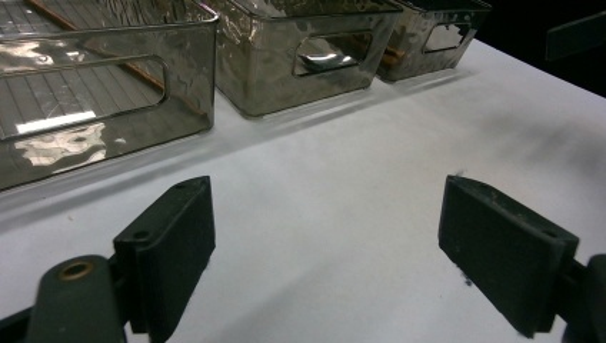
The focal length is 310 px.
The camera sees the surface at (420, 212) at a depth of twenty centimetres.
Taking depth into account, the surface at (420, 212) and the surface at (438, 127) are twelve centimetres apart.
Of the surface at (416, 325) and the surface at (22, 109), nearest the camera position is the surface at (416, 325).
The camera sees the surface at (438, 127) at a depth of twenty-nine centimetres.
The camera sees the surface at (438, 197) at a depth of twenty-two centimetres.
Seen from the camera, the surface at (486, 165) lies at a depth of twenty-six centimetres.
